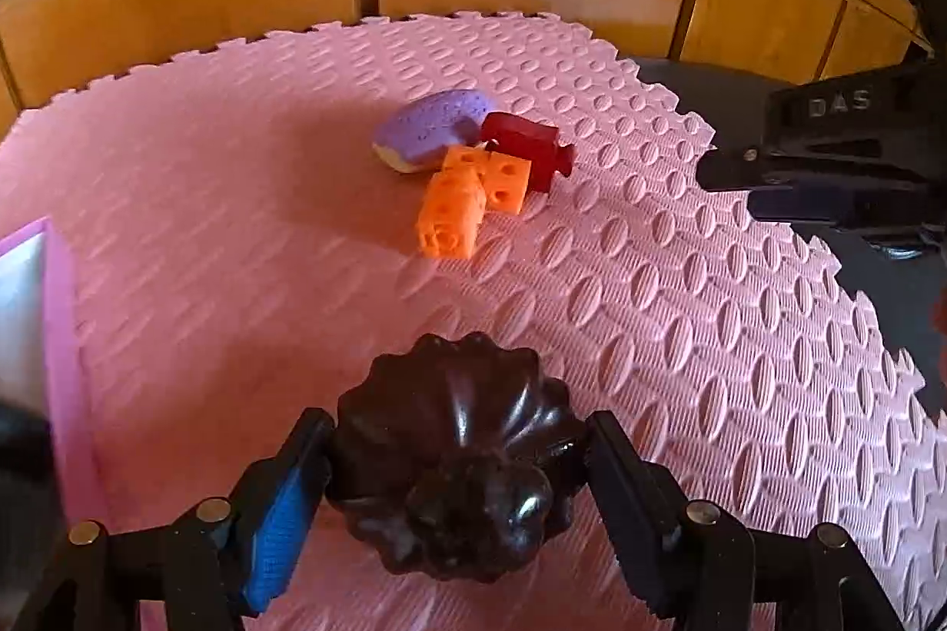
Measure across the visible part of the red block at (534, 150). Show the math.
Real span ≈ 4.1 cm
Opposite edges: (499, 112), (556, 175)
Span in pixels = √((556 - 499)² + (175 - 112)²) = 85 px
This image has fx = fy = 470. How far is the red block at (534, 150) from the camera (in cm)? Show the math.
Depth = focal length · real span / span in pixels = 470 · 4.1 / 85 = 22.7 cm
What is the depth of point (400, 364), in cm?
11.0
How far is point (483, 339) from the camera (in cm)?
11.5
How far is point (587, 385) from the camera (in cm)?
16.6
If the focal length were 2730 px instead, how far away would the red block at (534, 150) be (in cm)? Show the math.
Depth = focal length · real span / span in pixels = 2730 · 4.1 / 85 = 131.7 cm
